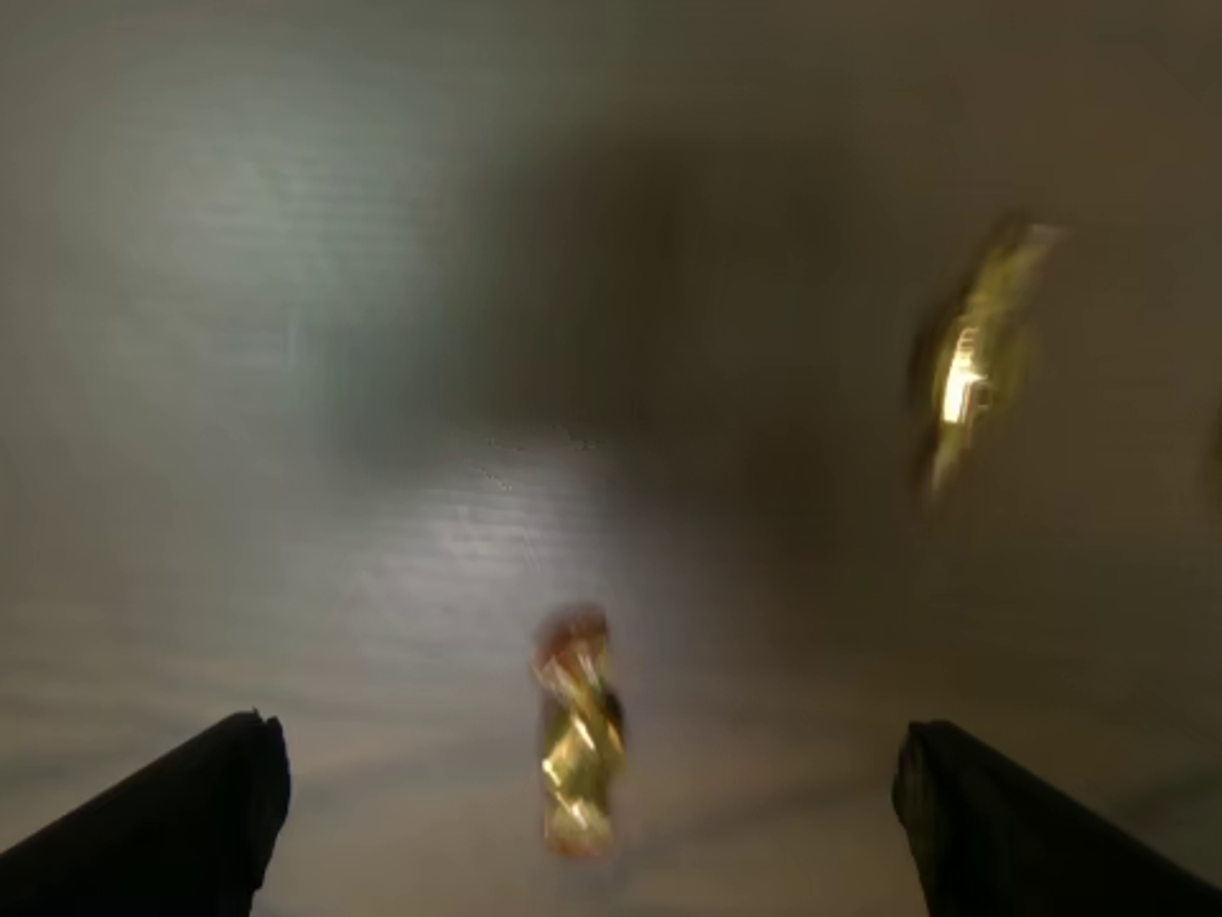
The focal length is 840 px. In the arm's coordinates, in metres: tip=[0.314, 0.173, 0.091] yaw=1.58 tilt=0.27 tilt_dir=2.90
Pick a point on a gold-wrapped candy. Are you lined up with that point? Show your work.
Gold-wrapped candy: at (581, 762)
Spot straight below the gripper: (578, 491)
Error right in the picture ≈ 0.002 m
Error up in the picture ≈ -0.073 m
Picture right, in the arm's axes = (cos(yaw), sin(yaw)) = (cos(1.58), sin(1.58)) = (-0.009, 1.000)
Picture up, in the arm's axes = (-sin(yaw), cos(yaw)) = (-1.000, -0.009)
Move = error right × picture right + error up × picture up = 0.002 × (-0.009, 1.000) + (-0.073) × (-1.000, -0.009) = (0.073, 0.003) m
Target = tip + move = (0.314, 0.173) + (0.073, 0.003) = (0.387, 0.176) m
Length of the move = √(0.073² + 0.003²) = 0.073 m
Lined up (within 0.02 m)? 0.073 ≥ 0.02, so no
